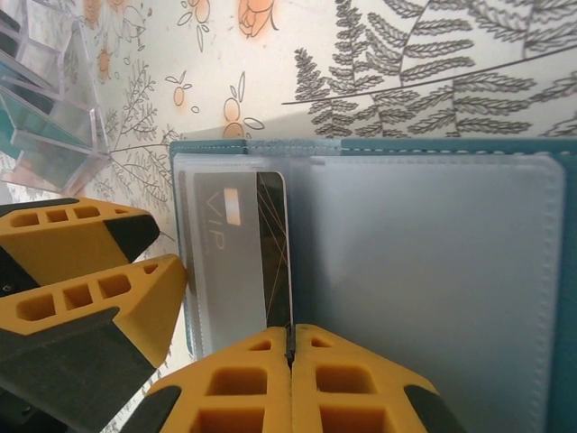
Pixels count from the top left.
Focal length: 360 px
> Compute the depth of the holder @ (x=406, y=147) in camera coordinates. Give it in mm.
~77 mm
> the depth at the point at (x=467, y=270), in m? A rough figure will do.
~0.07 m
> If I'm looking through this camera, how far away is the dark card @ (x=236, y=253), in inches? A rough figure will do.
~4 in
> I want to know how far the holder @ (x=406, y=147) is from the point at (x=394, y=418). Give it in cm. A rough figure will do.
~5 cm
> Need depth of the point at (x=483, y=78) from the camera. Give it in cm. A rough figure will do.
~7 cm
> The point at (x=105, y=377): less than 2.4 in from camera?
no
